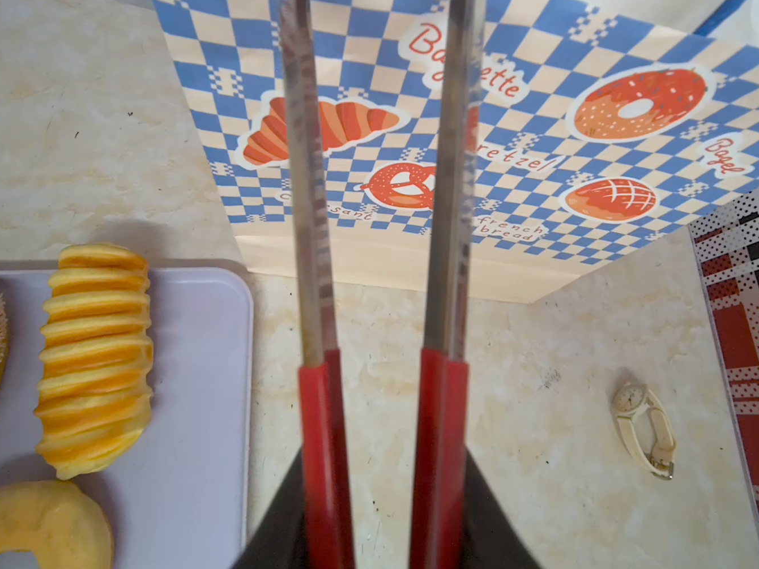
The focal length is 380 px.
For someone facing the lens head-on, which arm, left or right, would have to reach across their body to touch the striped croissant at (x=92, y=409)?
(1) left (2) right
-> (1)
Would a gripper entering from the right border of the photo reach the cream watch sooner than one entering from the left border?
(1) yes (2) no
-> (1)
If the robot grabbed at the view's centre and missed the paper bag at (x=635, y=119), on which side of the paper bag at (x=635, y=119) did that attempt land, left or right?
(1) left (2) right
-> (1)
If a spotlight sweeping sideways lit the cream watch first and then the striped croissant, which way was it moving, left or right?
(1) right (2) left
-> (2)
